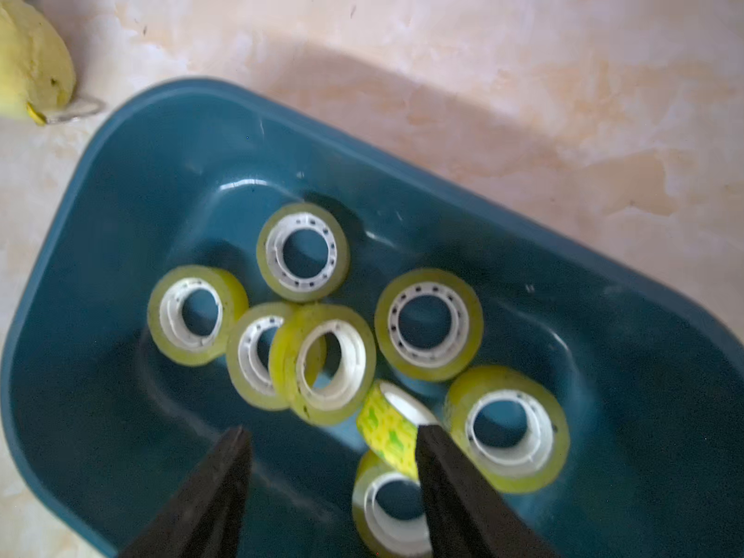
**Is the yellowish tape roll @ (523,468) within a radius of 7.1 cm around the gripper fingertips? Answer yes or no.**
no

